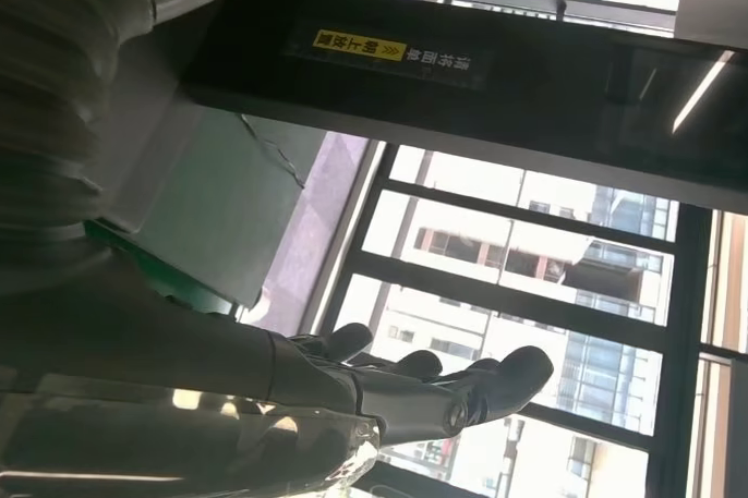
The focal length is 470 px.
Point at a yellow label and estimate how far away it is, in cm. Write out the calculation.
Pixel: (337, 40)
Edges: (315, 37), (404, 53)
Apparent size = sqrt((404 - 315)^2 + (53 - 37)^2) = 90 px
True size ≈ 8.9 cm
Depth = focal length * true size / apparent size = 470 * 8.9 / 90 = 46.5 cm
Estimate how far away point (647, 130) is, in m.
0.386
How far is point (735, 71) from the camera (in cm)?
39.8
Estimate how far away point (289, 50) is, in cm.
44.5
